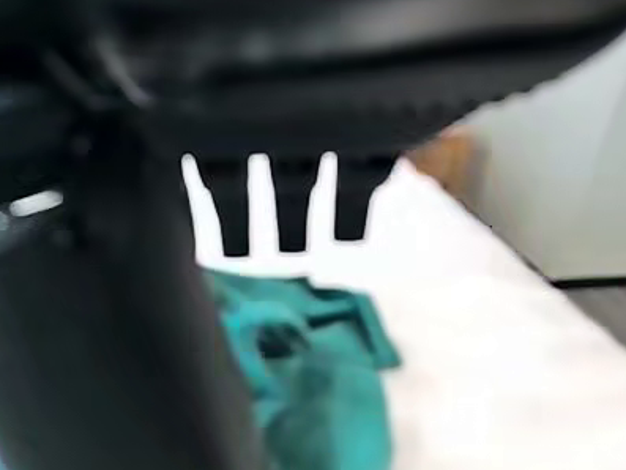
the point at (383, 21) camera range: 5.2 cm
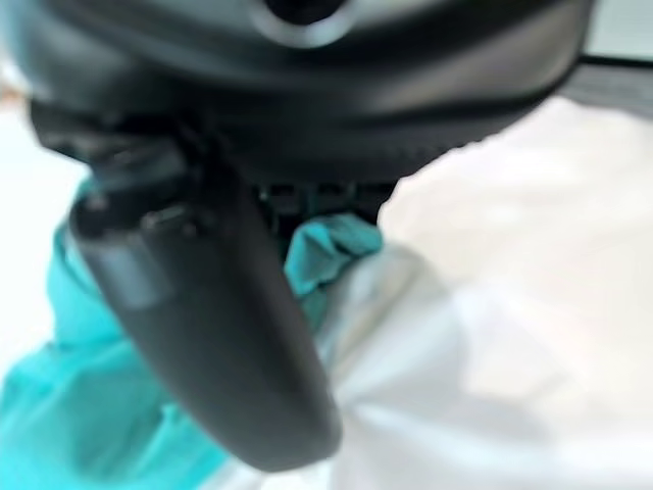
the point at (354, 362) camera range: 11.8 cm
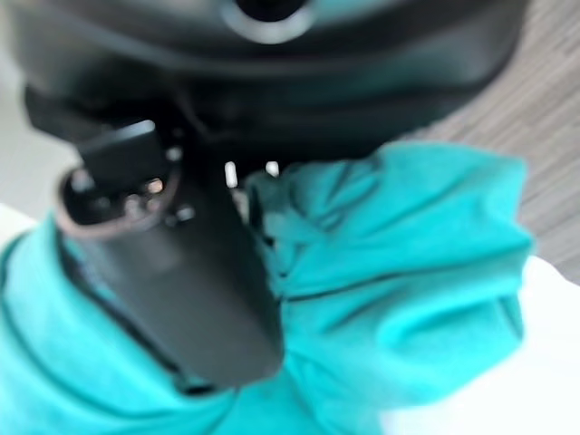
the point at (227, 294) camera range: 7.2 cm
